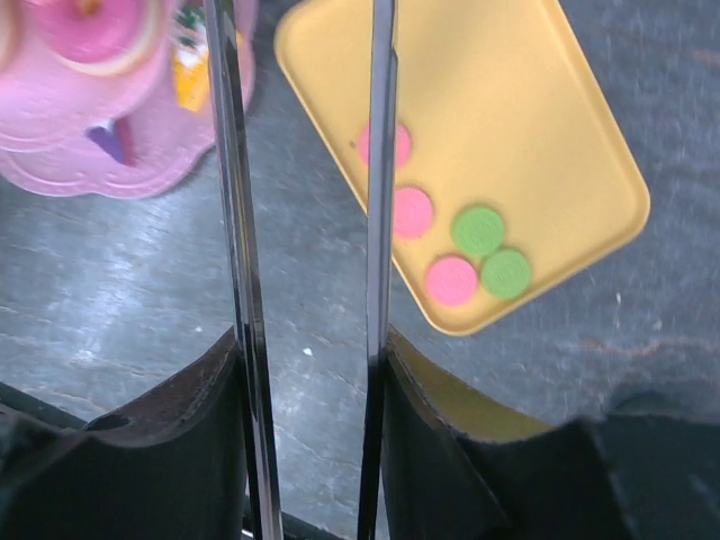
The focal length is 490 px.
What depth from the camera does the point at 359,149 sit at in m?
0.409

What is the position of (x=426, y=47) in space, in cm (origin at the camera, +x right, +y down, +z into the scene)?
(5.4, -18.4, 40.6)

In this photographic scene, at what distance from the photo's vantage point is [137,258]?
0.403 metres

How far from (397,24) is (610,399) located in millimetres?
391

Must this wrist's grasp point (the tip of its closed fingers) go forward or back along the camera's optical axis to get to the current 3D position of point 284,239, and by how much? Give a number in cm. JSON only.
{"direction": "forward", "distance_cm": 26.8}

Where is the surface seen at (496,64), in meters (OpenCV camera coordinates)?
(0.113, -0.172, 0.415)

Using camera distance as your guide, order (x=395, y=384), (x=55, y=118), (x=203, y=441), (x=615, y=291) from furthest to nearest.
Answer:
(x=615, y=291) > (x=55, y=118) > (x=395, y=384) > (x=203, y=441)

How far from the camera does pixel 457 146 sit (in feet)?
1.380

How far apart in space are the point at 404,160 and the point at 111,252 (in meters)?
0.262

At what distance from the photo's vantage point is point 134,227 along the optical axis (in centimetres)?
39.9

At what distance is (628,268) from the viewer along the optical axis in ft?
1.507

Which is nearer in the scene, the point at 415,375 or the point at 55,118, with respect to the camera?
the point at 415,375

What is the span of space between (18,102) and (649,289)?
1.712ft

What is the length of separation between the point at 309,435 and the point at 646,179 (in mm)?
380

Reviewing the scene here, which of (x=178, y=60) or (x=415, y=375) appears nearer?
(x=415, y=375)

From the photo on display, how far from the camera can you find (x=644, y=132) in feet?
1.454

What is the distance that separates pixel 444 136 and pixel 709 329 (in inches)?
12.21

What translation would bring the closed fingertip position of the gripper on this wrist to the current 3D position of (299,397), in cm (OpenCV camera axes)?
(-4.1, 9.8, 28.9)

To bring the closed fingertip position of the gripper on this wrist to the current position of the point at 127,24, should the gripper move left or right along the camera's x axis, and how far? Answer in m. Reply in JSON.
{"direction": "left", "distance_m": 0.111}

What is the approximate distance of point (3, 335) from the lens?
0.397 meters

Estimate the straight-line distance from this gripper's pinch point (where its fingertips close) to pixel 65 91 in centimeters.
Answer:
24.3

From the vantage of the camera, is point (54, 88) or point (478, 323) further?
point (478, 323)

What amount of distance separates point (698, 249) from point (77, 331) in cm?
56.3

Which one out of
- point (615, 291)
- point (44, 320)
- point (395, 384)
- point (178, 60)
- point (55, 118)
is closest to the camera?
point (395, 384)

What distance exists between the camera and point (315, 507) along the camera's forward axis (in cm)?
45.4

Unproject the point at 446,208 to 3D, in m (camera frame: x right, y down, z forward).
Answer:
(0.073, -0.053, 0.427)

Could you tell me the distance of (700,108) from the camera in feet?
1.466
